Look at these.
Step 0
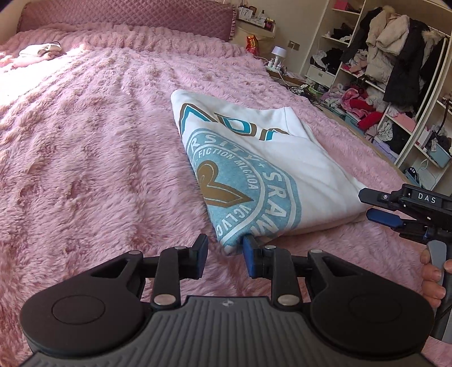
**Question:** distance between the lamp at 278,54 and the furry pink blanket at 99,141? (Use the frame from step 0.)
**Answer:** I get 149.3 centimeters.

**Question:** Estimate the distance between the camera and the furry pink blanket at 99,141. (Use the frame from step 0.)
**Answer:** I'd say 25.0 centimeters.

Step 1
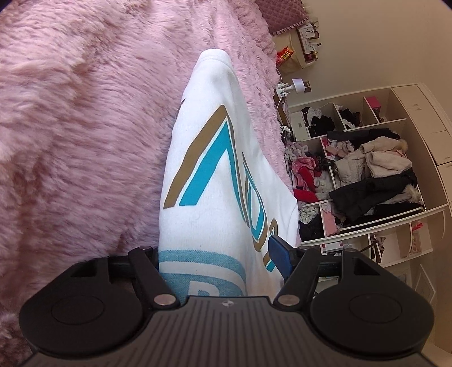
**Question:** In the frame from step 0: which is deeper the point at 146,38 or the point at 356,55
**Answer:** The point at 356,55 is further away.

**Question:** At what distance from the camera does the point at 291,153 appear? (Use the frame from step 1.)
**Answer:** 226.4 centimeters or so.

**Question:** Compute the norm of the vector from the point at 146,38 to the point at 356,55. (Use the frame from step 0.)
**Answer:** Approximately 213.5 centimeters.

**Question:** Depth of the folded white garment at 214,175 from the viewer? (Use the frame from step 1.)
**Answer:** Depth: 11.1 centimeters.

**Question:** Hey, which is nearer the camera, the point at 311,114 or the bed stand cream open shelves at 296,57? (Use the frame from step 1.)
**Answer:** The bed stand cream open shelves at 296,57 is the nearer one.

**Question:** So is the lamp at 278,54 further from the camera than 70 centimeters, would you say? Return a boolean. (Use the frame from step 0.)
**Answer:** True

